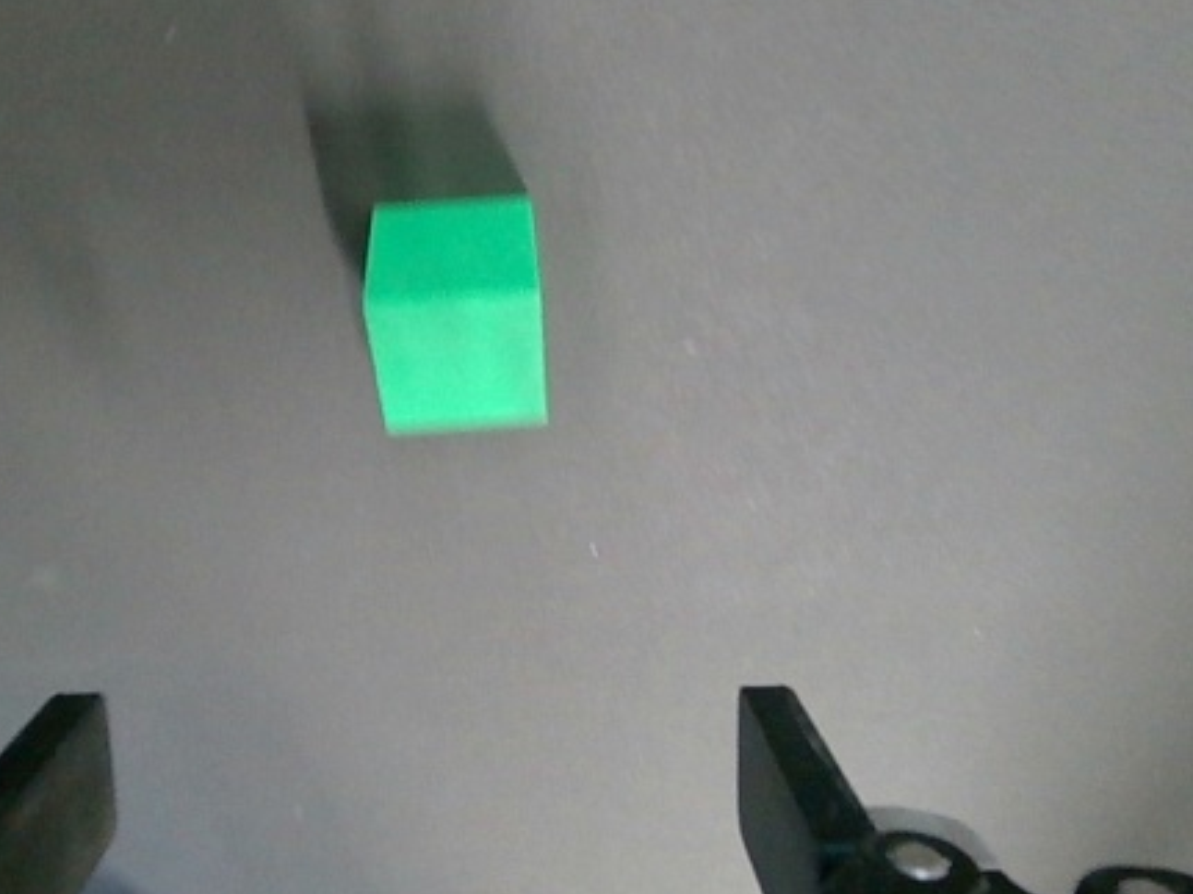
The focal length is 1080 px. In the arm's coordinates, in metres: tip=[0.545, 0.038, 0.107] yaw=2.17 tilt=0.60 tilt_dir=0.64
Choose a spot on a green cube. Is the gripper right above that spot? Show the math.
Green cube: at (455, 316)
Spot straight below the gripper: (431, 400)
Gap right in the picture ≈ 0.006 m
Gap up in the picture ≈ 0.023 m
Picture right, in the arm's axes = (cos(yaw), sin(yaw)) = (cos(2.17), sin(2.17)) = (-0.564, 0.826)
Picture up, in the arm's axes = (-sin(yaw), cos(yaw)) = (-0.826, -0.564)
Move = gap right × picture right + gap up × picture up = 0.006 × (-0.564, 0.826) + 0.023 × (-0.826, -0.564) = (-0.022, -0.008) m
New position = tip + move = (0.545, 0.038) + (-0.022, -0.008) = (0.523, 0.030) m
Distance to move = √((-0.022)² + (-0.008)²) = 0.023 m
Lined up (within 0.02 m)? 0.023 ≥ 0.02, so no
